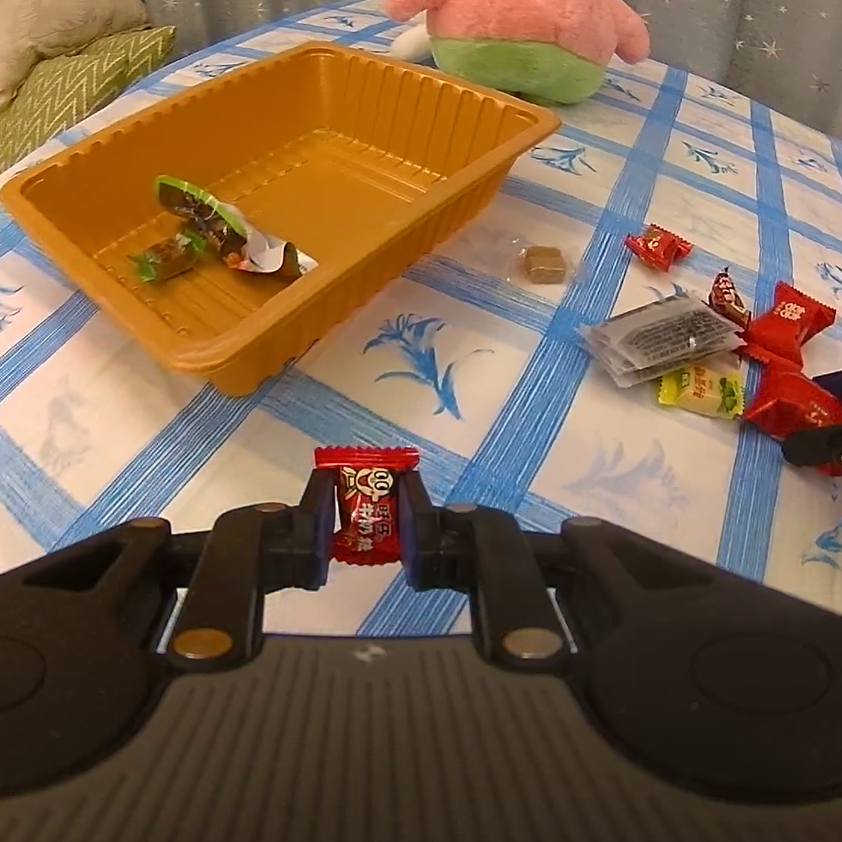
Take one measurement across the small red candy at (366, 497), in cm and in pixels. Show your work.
Real size ≈ 3.1 cm
Opposite edges: (366, 446), (366, 565)
Apparent size = 565 − 446 = 119 px
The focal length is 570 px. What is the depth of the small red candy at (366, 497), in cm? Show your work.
Depth = focal length × real size ÷ apparent size = 570 × 3.1 ÷ 119 = 14.8 cm
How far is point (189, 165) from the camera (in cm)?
35.1
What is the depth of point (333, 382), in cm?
25.6
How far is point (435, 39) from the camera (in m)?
0.427
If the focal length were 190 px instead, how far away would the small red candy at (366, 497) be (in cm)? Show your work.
Depth = focal length × real size ÷ apparent size = 190 × 3.1 ÷ 119 = 4.9 cm
